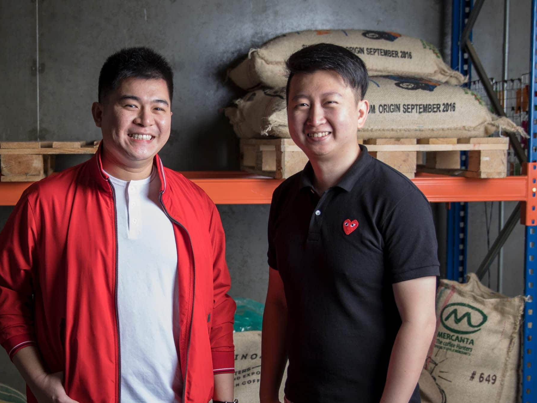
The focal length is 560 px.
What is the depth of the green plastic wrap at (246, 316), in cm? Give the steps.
Edges: (248, 298), (248, 330)
Physical size ≈ 22.5 cm
Apparent size = 330 - 298 = 32 px
Depth = focal length · physical size / apparent size = 560 · 22.5 / 32 = 393.8 cm
